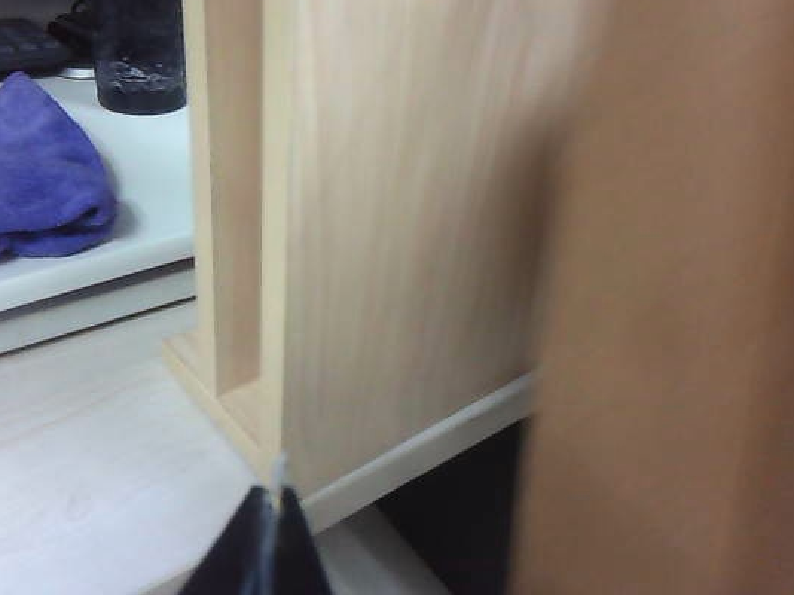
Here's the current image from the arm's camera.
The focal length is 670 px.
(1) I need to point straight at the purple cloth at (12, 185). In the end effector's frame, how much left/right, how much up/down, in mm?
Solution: It's 162 mm to the left and 65 mm down in the gripper's frame.
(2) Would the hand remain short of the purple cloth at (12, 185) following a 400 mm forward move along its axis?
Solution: No.
